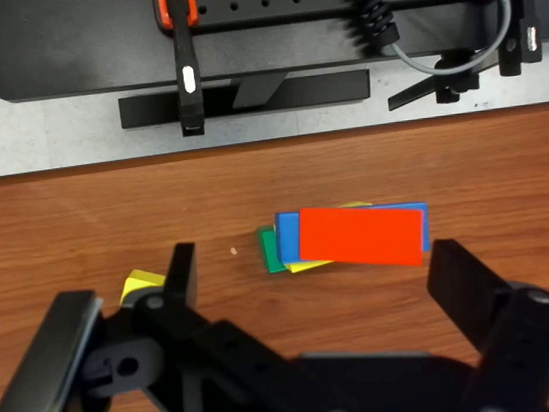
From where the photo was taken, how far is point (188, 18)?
0.346 metres

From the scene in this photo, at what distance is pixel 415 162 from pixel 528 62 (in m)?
0.118

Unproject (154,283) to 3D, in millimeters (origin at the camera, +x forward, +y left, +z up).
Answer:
(293, 83, -53)

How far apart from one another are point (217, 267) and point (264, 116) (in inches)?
30.05

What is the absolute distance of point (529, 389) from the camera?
8.0 cm

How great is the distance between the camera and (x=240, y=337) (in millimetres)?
92

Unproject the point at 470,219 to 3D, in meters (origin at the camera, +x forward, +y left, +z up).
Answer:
(0.353, -0.153, -0.010)

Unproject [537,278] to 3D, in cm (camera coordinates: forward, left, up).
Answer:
(36.4, -21.0, -5.8)

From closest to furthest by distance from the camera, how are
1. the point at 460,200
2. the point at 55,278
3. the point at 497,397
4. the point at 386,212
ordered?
the point at 497,397 < the point at 386,212 < the point at 55,278 < the point at 460,200

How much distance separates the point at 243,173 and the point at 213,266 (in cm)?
7.5

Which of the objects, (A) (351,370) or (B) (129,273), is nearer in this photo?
(A) (351,370)

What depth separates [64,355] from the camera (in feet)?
0.291

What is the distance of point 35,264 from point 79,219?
0.046 metres

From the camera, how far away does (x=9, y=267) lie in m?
0.305

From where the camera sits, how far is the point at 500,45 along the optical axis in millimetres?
370

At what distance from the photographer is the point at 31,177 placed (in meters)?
0.306

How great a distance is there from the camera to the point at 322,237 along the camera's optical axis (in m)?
0.250

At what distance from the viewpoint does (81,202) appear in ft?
1.021

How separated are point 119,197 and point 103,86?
10.6 centimetres

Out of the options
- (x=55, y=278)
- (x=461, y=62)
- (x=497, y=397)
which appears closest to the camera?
(x=497, y=397)

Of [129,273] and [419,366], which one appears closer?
[419,366]

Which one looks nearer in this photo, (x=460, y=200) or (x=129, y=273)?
(x=129, y=273)

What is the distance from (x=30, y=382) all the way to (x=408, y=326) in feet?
1.035
